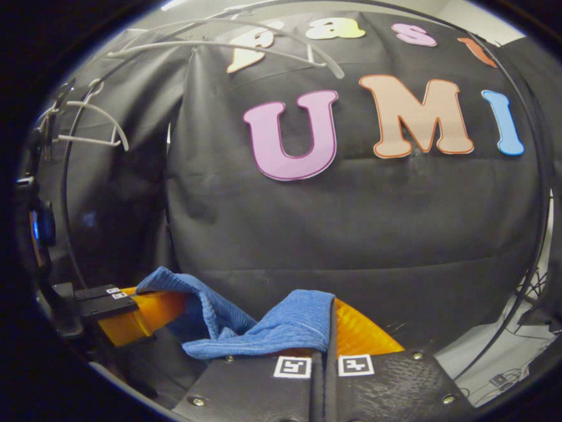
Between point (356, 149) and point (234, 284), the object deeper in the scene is point (234, 284).
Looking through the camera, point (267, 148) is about 57 cm away.
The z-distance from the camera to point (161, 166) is 60 cm.
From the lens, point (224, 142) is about 60 cm away.
